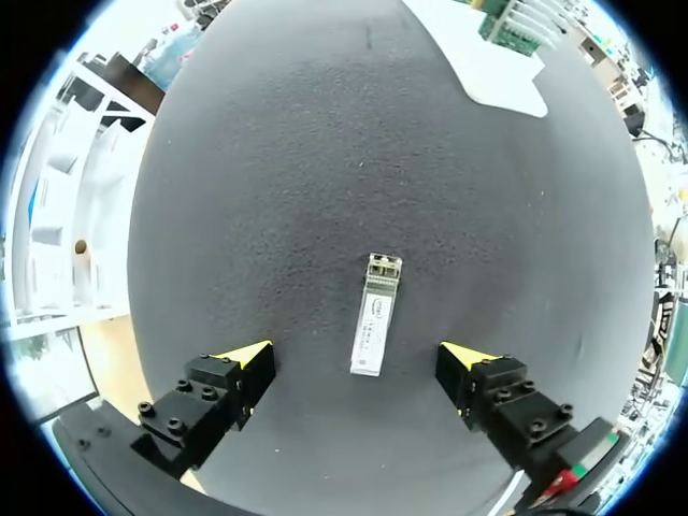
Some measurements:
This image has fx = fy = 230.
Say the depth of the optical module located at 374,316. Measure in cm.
9.8
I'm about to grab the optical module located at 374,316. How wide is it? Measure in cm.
1.5
